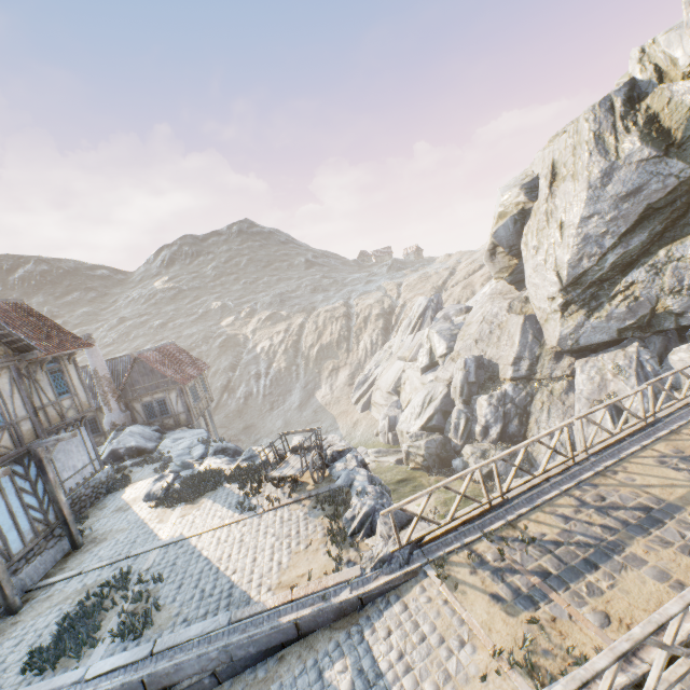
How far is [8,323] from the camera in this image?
48.3 feet

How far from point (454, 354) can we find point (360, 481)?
23.9 meters

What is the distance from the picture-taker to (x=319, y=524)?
33.3 feet

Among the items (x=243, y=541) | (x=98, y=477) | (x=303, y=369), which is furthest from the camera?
(x=303, y=369)

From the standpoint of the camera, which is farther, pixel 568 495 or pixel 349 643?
pixel 568 495

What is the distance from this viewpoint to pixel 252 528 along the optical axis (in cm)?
1080

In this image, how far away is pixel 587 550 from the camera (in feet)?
22.9

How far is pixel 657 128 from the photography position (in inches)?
686

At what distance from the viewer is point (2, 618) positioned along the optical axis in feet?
32.0

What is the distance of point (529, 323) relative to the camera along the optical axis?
26.5 metres

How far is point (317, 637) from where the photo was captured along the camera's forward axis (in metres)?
7.21

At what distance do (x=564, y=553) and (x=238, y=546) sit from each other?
8.38 meters

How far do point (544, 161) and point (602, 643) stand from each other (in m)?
29.1

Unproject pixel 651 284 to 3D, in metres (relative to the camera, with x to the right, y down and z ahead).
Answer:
(16.39, -3.26, 18.44)

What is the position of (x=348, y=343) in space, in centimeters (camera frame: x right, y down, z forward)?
(62, -27, 5669)

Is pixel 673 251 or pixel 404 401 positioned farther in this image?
pixel 404 401

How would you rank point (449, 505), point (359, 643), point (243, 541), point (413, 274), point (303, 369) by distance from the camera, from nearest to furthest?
point (359, 643)
point (243, 541)
point (449, 505)
point (303, 369)
point (413, 274)

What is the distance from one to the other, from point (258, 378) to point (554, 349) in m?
41.3

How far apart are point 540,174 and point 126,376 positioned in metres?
33.5

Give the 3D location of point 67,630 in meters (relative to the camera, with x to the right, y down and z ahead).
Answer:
(-6.83, 7.01, 8.48)

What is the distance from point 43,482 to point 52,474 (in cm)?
59

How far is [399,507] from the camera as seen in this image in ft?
26.0

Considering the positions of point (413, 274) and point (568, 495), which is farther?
point (413, 274)
